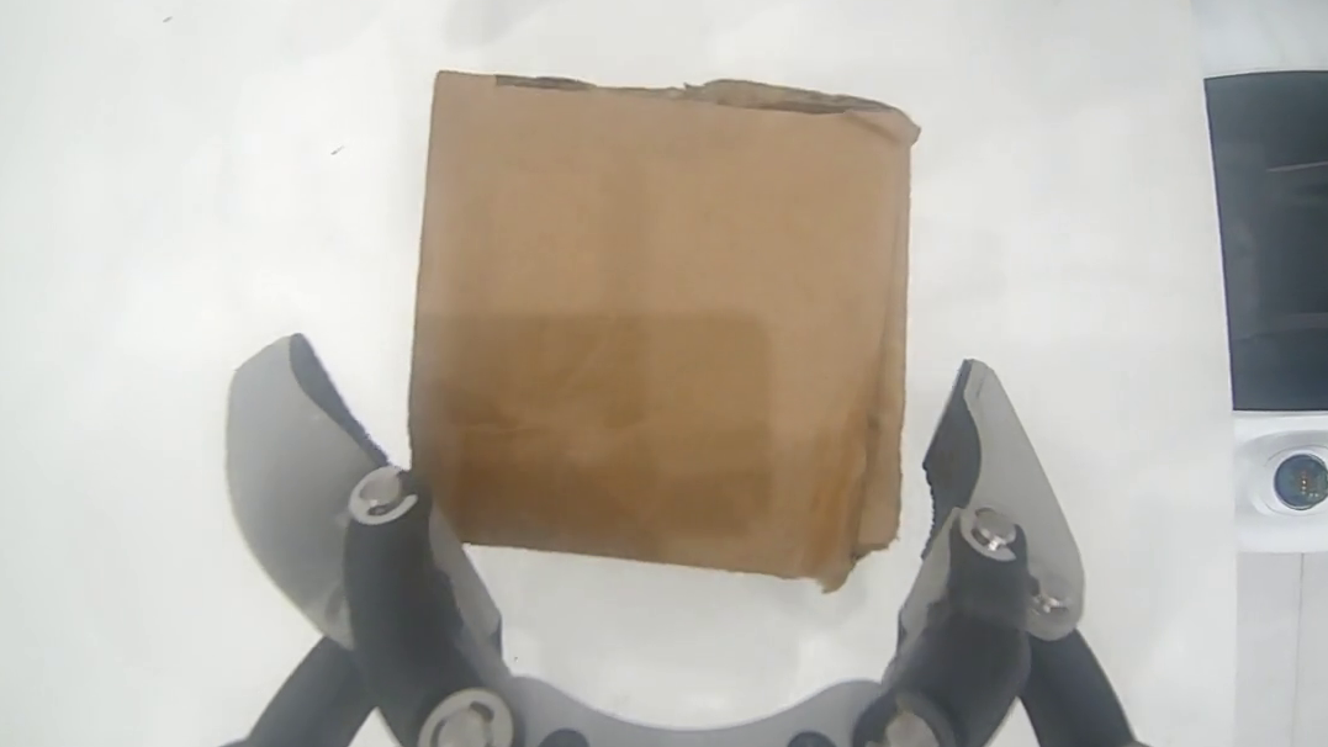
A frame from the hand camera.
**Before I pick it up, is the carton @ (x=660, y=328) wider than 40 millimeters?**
Yes

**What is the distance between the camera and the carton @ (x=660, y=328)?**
9.8 centimeters

